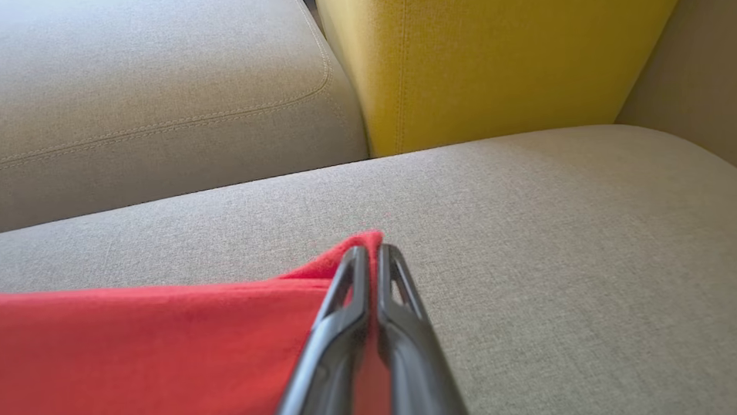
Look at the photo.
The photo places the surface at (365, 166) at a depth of 10.9 inches.
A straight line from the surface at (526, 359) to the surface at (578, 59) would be 13.3 inches long.
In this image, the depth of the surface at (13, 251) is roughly 9.2 inches.
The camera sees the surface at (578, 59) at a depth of 15.1 inches.
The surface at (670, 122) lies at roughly 16.3 inches from the camera.
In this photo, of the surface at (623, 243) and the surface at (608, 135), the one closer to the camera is the surface at (623, 243).
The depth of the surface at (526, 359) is 6.4 inches.
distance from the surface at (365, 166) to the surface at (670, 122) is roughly 14.4 inches
